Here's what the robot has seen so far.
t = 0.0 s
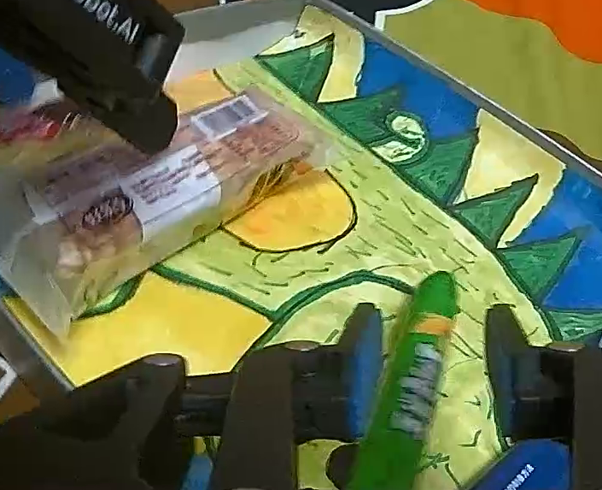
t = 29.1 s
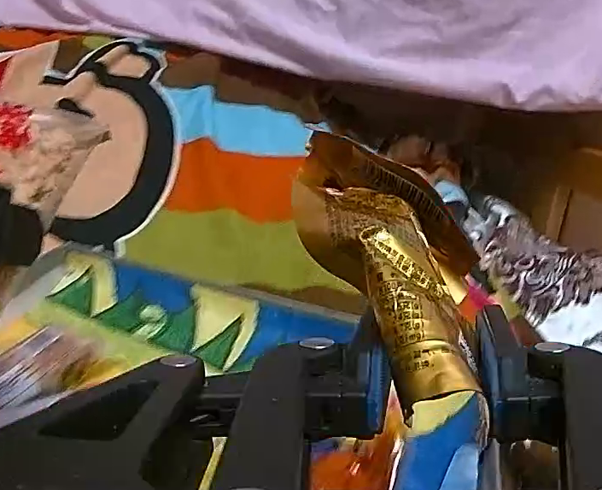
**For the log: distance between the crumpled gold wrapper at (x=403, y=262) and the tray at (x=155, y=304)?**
The vector from the crumpled gold wrapper at (x=403, y=262) to the tray at (x=155, y=304) has a length of 16 inches.

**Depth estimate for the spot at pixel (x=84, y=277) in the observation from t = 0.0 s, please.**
The distance between the lens and the spot at pixel (x=84, y=277) in the observation from t = 0.0 s is 7 inches.

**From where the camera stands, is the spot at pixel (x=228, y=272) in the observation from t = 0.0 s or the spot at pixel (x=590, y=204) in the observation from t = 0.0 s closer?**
Looking at the spot at pixel (x=228, y=272) in the observation from t = 0.0 s and the spot at pixel (x=590, y=204) in the observation from t = 0.0 s, the camera sits closer to the spot at pixel (x=228, y=272) in the observation from t = 0.0 s.

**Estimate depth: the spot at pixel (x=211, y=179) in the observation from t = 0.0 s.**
The image puts the spot at pixel (x=211, y=179) in the observation from t = 0.0 s at a depth of 8 inches.

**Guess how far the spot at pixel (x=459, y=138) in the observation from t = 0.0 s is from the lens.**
The spot at pixel (x=459, y=138) in the observation from t = 0.0 s appears at a camera distance of 13 inches.

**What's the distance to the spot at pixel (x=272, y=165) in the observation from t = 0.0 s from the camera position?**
The image puts the spot at pixel (x=272, y=165) in the observation from t = 0.0 s at a depth of 9 inches.

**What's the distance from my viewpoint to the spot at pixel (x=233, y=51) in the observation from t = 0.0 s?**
The spot at pixel (x=233, y=51) in the observation from t = 0.0 s appears at a camera distance of 13 inches.

